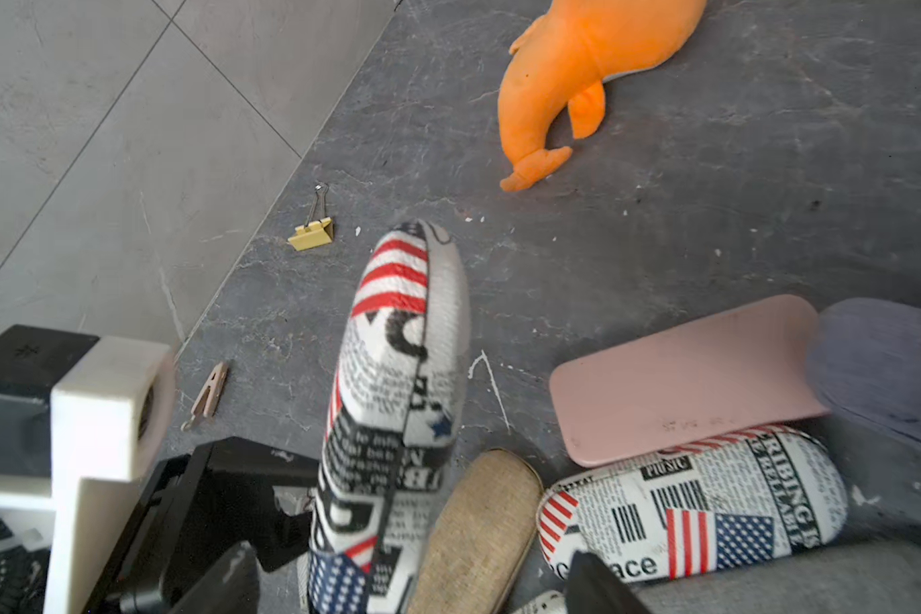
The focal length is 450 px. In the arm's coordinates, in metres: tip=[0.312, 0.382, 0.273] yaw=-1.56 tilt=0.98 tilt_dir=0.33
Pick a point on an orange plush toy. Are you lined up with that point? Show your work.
Orange plush toy: at (622, 17)
Where the gripper would land, going straight down: (577, 554)
Error right in the image ≈ 0.091 m
Error up in the image ≈ 0.354 m
Image right, in the arm's axes = (cos(yaw), sin(yaw)) = (cos(-1.56), sin(-1.56)) = (0.011, -1.000)
Image up, in the arm's axes = (-sin(yaw), cos(yaw)) = (1.000, 0.011)
Move = error right × image right + error up × image up = 0.091 × (0.011, -1.000) + 0.354 × (1.000, 0.011) = (0.355, -0.087) m
New position = tip + move = (0.312, 0.382) + (0.355, -0.087) = (0.667, 0.295) m
Length of the move = √(0.355² + (-0.087)²) = 0.366 m
Lined up (within 0.02 m)? 0.366 ≥ 0.02, so no
